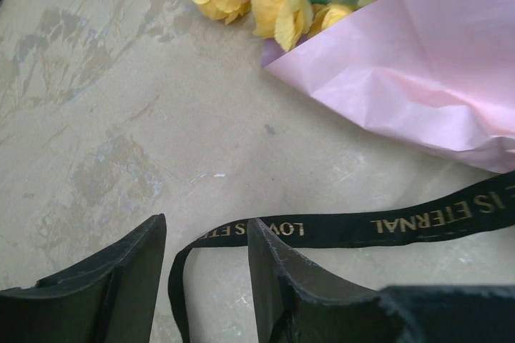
How far must the fingertips go to be at the pink wrap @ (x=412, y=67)? (Unit: cm)
15
how far is the hand from the black ribbon at the finger tips
(Unit: cm)
15
